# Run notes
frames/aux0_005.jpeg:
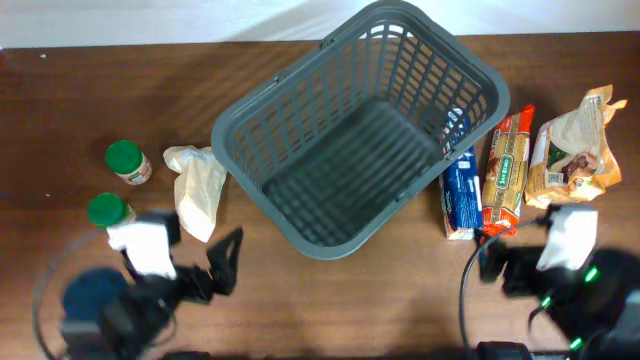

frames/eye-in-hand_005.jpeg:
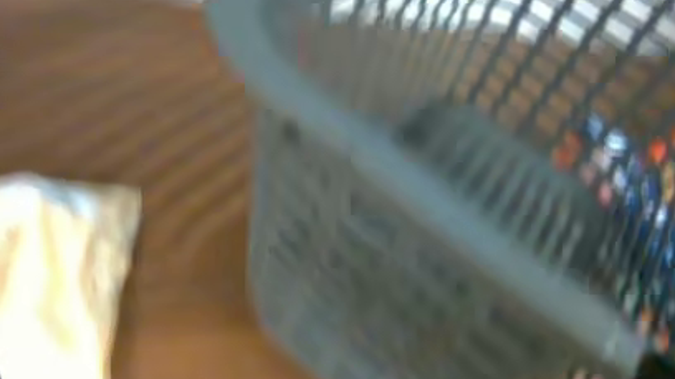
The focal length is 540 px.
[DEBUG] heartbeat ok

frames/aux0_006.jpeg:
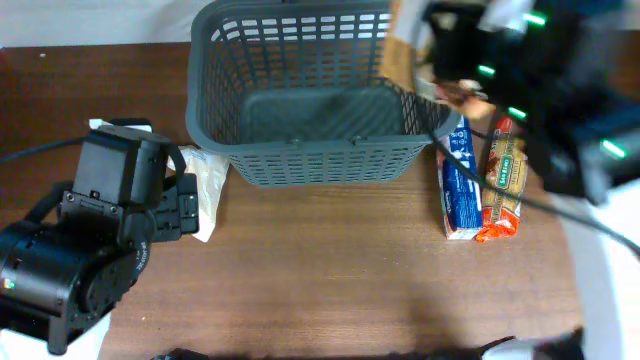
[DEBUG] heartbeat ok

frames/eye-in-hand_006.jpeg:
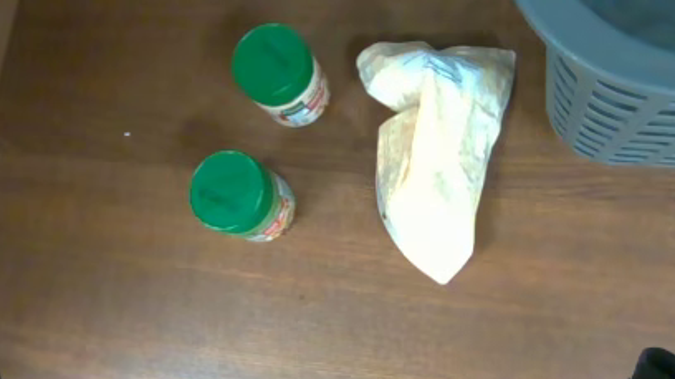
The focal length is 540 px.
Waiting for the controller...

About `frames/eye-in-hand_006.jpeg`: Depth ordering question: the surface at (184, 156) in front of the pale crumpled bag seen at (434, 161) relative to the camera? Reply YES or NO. NO
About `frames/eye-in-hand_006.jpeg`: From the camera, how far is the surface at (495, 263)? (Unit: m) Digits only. 0.448
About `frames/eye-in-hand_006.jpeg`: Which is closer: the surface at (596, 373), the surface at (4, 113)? surface at (596, 373)
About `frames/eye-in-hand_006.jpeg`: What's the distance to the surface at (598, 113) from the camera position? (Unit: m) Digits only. 0.295
